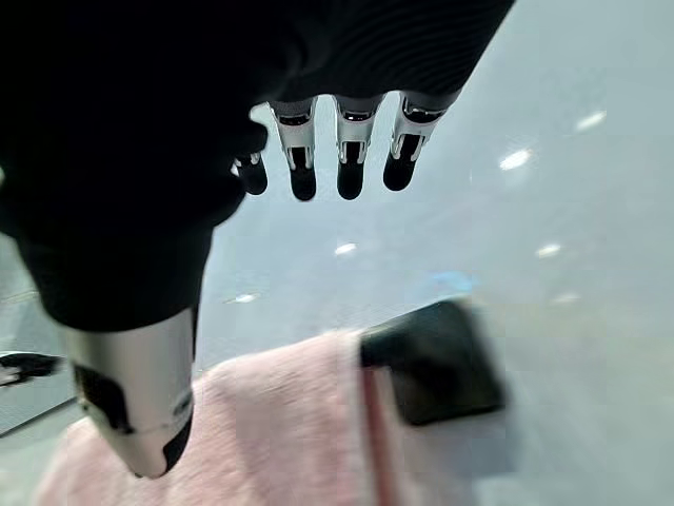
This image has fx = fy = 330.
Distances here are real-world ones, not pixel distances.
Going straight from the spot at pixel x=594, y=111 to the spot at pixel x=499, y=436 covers 24.1 cm.
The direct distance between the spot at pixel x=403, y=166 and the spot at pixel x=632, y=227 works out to 14.8 cm.
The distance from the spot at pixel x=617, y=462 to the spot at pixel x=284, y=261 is 30.6 cm.
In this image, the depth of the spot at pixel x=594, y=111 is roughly 24.4 cm.
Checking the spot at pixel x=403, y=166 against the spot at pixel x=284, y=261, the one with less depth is the spot at pixel x=403, y=166.
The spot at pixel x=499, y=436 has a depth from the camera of 18.6 cm.
